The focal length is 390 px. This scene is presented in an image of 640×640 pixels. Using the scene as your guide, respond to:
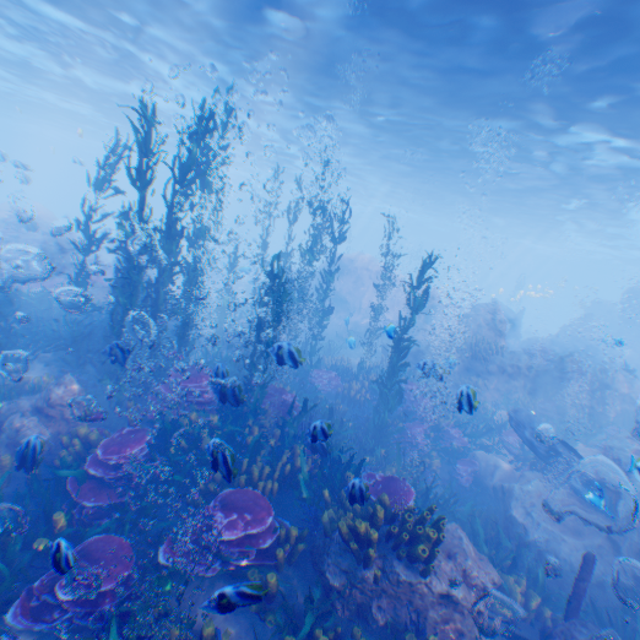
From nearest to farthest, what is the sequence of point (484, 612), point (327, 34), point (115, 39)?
point (484, 612) → point (327, 34) → point (115, 39)

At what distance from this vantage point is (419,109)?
17690mm

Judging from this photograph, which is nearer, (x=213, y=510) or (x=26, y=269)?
(x=213, y=510)

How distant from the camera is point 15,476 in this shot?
8148 millimetres

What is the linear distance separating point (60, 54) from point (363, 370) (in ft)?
81.2

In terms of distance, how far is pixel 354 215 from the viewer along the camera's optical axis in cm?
7819

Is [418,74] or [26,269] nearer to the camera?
[418,74]

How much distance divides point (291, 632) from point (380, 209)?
5757cm

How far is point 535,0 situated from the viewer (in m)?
9.17

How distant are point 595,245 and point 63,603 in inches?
2170

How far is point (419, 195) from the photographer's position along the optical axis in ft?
129

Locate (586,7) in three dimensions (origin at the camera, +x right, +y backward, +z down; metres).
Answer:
(6.59, -8.94, -7.71)

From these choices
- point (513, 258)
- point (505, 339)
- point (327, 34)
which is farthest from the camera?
point (513, 258)

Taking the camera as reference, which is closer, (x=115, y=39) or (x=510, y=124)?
(x=510, y=124)

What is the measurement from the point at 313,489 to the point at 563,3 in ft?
41.9

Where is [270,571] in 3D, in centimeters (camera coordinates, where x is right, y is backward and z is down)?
(-70, -597, 368)

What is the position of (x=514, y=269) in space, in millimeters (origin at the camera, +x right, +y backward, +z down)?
(30365, -58654, -8008)

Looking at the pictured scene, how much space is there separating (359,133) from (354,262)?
318 inches

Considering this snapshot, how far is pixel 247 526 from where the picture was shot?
629 centimetres

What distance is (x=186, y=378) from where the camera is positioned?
9.32m

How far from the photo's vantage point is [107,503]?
23.8 ft

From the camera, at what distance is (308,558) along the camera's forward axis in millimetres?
6836

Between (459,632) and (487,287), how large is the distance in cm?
5740
